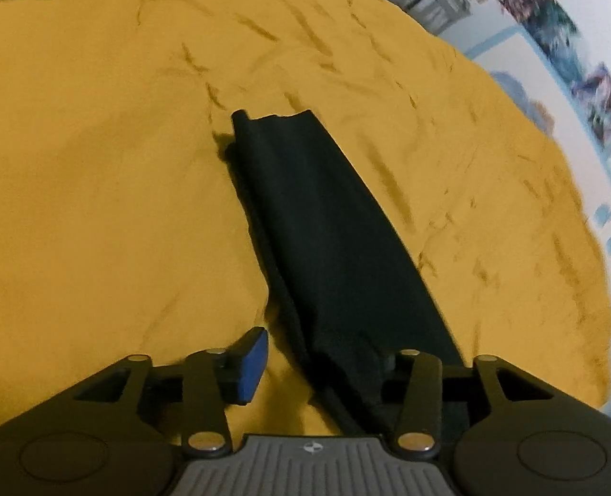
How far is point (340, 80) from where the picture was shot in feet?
1.206

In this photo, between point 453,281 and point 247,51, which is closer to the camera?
point 247,51

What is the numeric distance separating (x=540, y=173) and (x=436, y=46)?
2.346ft

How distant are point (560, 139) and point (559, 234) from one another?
2.465 ft

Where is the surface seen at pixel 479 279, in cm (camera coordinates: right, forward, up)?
(21.9, 41.5, -3.9)

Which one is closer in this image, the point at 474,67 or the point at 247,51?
the point at 247,51

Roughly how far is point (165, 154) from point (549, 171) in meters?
1.457

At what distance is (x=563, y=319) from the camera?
0.774 meters

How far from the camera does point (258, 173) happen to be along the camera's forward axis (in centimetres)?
18.9

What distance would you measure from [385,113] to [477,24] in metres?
1.808

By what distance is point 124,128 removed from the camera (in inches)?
6.32

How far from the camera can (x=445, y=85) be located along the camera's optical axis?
69.3 cm

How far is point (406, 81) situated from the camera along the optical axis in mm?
516

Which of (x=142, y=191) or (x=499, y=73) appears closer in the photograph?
(x=142, y=191)

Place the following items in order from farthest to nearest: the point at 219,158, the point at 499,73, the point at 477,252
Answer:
the point at 499,73 > the point at 477,252 > the point at 219,158

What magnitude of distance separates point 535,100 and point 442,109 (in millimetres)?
1387

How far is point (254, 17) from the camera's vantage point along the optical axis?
12.07 inches

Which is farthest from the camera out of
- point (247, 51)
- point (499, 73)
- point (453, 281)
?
point (499, 73)

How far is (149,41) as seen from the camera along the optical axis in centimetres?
20.1

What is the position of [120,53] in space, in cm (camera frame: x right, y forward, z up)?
(-11.6, 18.0, 12.2)

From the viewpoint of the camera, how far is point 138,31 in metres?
0.199

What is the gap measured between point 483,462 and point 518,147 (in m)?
1.279

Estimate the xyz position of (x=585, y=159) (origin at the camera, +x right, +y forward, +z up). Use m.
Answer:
(1.454, 1.410, 0.466)
